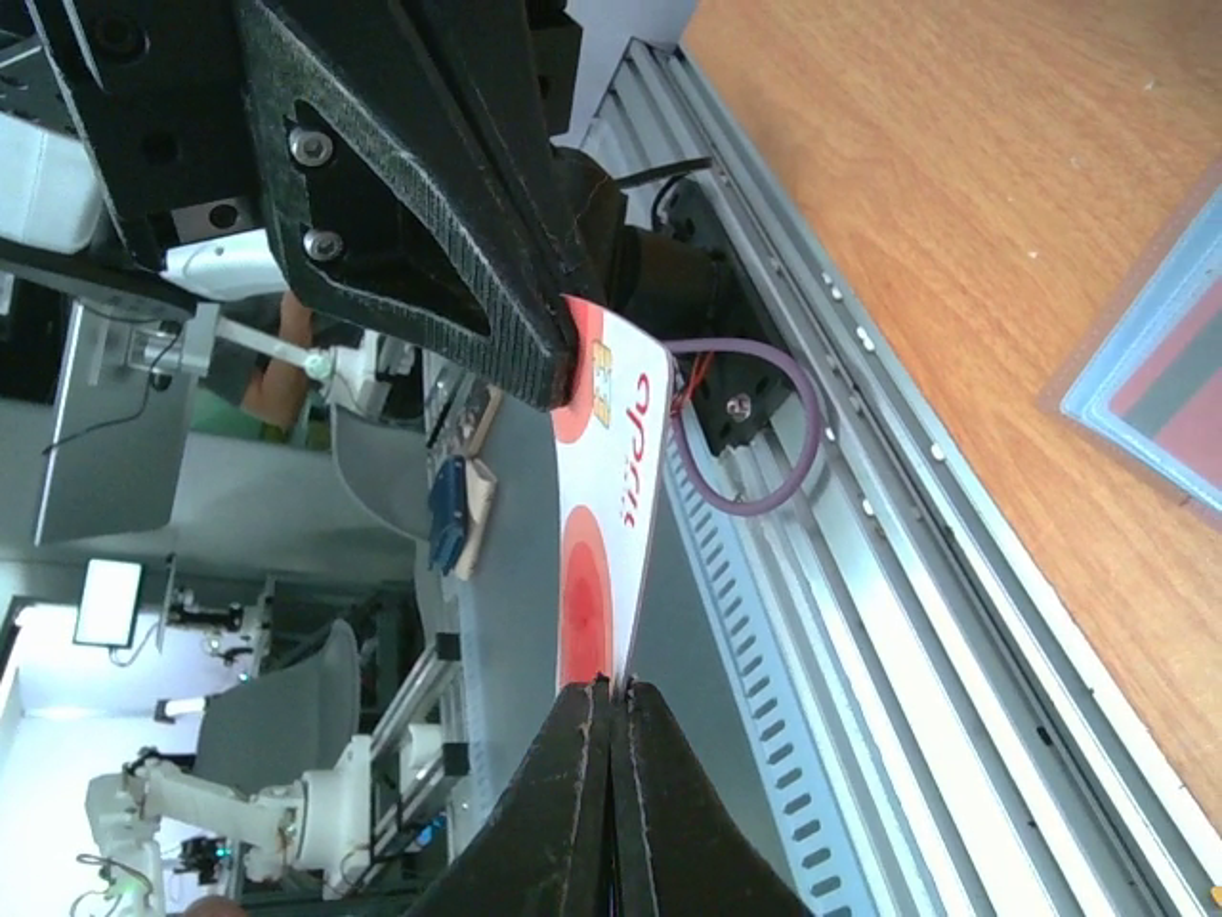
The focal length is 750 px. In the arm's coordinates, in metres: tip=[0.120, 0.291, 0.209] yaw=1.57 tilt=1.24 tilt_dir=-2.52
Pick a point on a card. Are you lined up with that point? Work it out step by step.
Card: at (608, 516)
Where the gripper would land, going straight down: right of the picture
Offset right in the picture ≈ 0.006 m (measured parallel to the ground, though from here the point appears left of the landing spot)
Offset up in the picture ≈ 0.025 m
Picture right, in the arm's axes = (cos(yaw), sin(yaw)) = (cos(1.57), sin(1.57)) = (0.001, 1.000)
Picture up, in the arm's axes = (-sin(yaw), cos(yaw)) = (-1.000, 0.001)
Move = offset right · picture right + offset up · picture up = 0.006 · (0.001, 1.000) + 0.025 · (-1.000, 0.001) = (-0.025, 0.006) m
Goal = tip + move = (0.120, 0.291) + (-0.025, 0.006) = (0.095, 0.297) m
Length of the move = √((-0.025)² + 0.006²) = 0.026 m
Lined up (within 0.02 m)? 0.026 ≥ 0.02, so no
